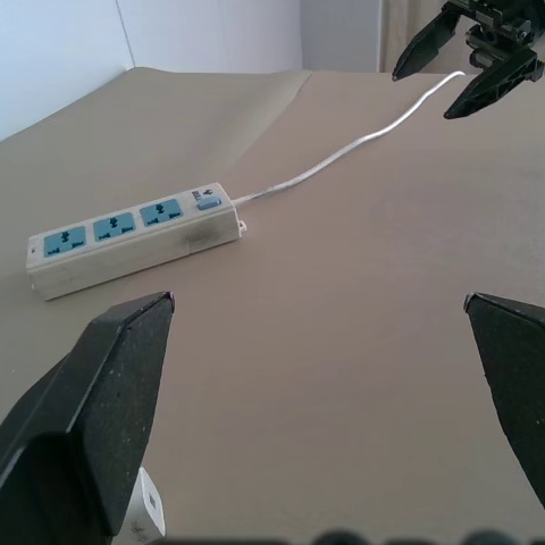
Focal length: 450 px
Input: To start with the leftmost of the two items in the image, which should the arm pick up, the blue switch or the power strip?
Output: the power strip
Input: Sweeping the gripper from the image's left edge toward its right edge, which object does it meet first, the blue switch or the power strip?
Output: the power strip
